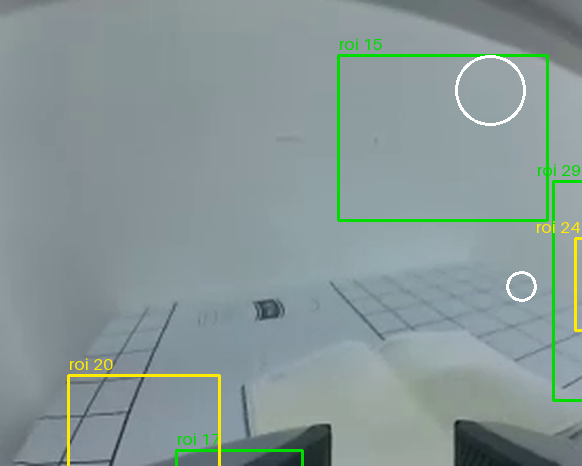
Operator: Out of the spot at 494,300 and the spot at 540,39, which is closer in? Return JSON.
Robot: {"value": "spot at 494,300"}
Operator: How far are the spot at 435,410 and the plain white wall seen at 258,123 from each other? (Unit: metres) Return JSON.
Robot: {"value_m": 0.531}
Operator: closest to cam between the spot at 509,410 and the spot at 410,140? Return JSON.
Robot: {"value": "spot at 509,410"}
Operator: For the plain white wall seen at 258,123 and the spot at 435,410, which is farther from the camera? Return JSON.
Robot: {"value": "plain white wall seen at 258,123"}
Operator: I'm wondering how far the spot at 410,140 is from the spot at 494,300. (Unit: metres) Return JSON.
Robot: {"value_m": 0.375}
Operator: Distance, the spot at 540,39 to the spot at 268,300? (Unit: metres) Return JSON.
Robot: {"value_m": 0.969}
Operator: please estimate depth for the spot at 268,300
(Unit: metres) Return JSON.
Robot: {"value_m": 0.569}
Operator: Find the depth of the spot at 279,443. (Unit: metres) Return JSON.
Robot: {"value_m": 0.076}
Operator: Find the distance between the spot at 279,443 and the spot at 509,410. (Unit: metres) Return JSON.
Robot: {"value_m": 0.234}
